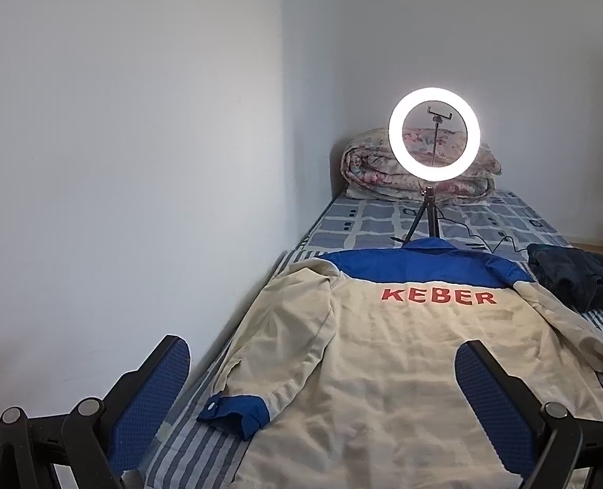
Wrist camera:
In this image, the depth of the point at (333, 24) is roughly one hundred thirty-five centimetres.
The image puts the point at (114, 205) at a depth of thirty-four centimetres.
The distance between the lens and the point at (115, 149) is thirty-three centimetres.
